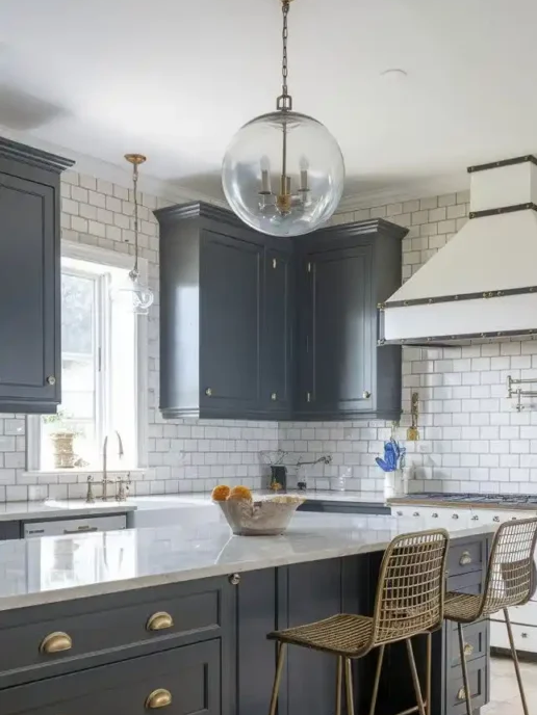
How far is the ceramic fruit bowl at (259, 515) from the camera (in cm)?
337.3
